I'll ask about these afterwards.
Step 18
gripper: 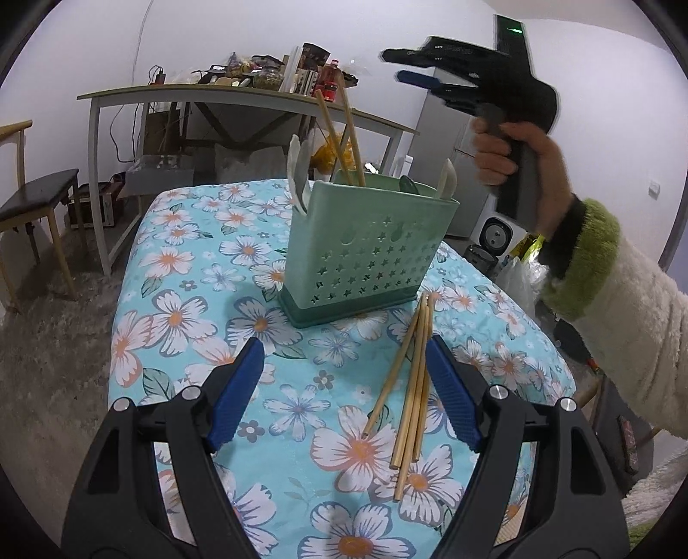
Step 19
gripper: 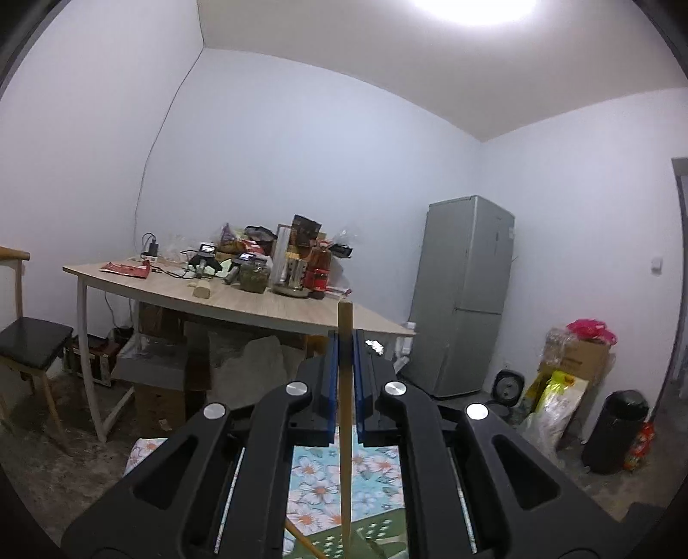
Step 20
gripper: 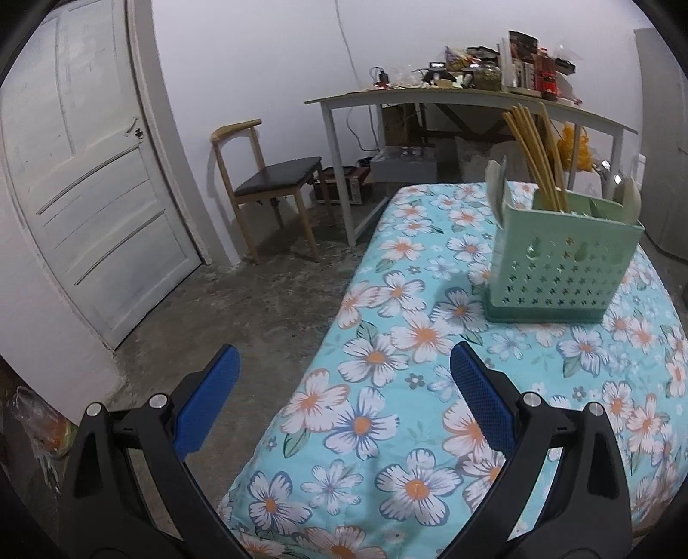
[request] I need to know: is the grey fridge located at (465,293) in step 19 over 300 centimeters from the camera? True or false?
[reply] False
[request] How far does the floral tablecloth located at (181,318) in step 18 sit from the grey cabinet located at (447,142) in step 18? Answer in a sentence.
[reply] The distance of the grey cabinet located at (447,142) in step 18 from the floral tablecloth located at (181,318) in step 18 is about 215.1 centimeters.
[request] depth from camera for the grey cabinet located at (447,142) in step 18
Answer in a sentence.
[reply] The grey cabinet located at (447,142) in step 18 has a depth from the camera of 179.7 centimeters.
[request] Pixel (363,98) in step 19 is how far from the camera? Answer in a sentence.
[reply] Measured from the camera, pixel (363,98) in step 19 is 214.1 centimeters away.
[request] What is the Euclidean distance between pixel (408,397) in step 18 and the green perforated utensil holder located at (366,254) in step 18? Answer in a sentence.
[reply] Between pixel (408,397) in step 18 and the green perforated utensil holder located at (366,254) in step 18, the distance is 13.5 centimeters.
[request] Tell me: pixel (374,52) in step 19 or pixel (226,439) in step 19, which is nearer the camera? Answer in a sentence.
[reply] From the camera's viewpoint, the closer of pixel (374,52) in step 19 and pixel (226,439) in step 19 is pixel (226,439) in step 19.
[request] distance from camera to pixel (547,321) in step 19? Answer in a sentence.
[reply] The distance between the lens and pixel (547,321) in step 19 is 164.8 centimeters.
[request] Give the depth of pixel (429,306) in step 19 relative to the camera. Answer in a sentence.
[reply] Measured from the camera, pixel (429,306) in step 19 is 214.7 centimeters away.
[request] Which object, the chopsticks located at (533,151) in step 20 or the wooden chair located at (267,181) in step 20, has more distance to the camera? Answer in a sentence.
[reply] Of the two, the chopsticks located at (533,151) in step 20 and the wooden chair located at (267,181) in step 20, the farther is the wooden chair.
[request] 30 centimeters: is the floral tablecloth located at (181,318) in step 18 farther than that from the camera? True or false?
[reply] False
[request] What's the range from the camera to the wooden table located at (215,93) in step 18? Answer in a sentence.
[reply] The wooden table located at (215,93) in step 18 lies at roughly 57.5 centimeters from the camera.
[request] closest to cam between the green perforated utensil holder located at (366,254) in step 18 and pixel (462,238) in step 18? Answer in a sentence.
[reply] From the camera's viewpoint, the closer of the green perforated utensil holder located at (366,254) in step 18 and pixel (462,238) in step 18 is the green perforated utensil holder located at (366,254) in step 18.
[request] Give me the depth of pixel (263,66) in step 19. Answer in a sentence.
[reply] Measured from the camera, pixel (263,66) in step 19 is 183.0 centimeters away.
